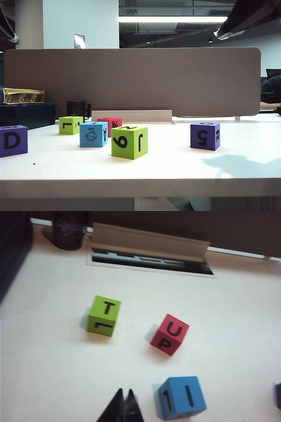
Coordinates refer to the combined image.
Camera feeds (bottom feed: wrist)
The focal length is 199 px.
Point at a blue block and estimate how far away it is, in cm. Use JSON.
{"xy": [181, 398], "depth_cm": 29.2}
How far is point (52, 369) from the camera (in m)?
0.317
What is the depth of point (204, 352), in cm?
42.4
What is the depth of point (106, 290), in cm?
46.1
